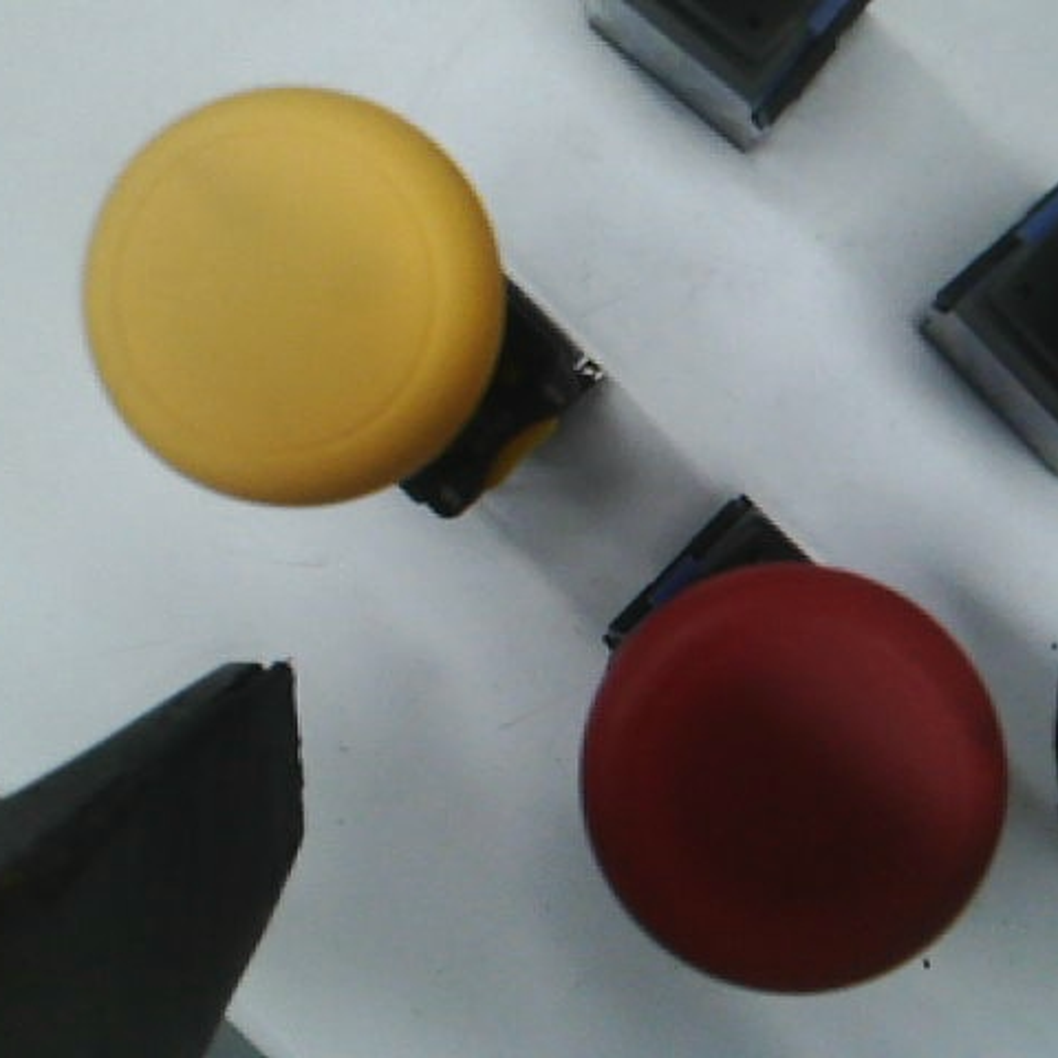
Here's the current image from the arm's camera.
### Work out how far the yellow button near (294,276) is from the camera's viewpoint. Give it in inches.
Looks like 3.8 in.

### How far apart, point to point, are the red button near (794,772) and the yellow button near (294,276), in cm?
Estimated: 6.3 cm.

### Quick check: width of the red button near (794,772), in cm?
Roughly 3.8 cm.

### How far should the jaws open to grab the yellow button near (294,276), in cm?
Around 3.7 cm across.

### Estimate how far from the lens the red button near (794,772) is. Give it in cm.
The camera is 9.7 cm from the red button near (794,772).

